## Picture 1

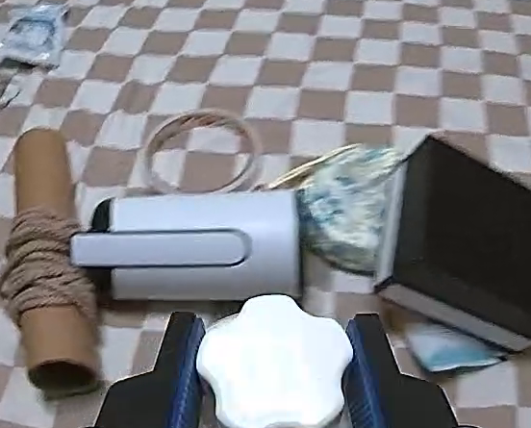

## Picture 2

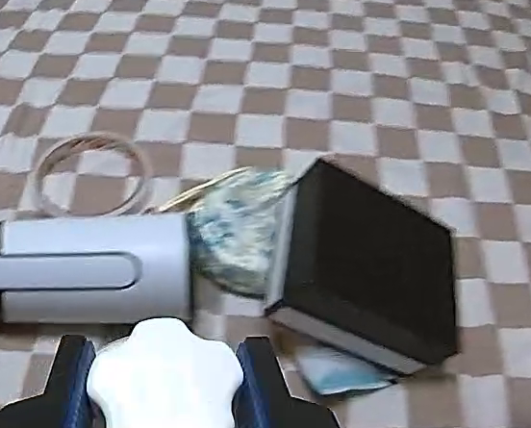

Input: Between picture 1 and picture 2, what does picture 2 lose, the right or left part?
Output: left
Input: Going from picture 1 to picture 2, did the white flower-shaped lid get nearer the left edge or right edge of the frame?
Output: left edge
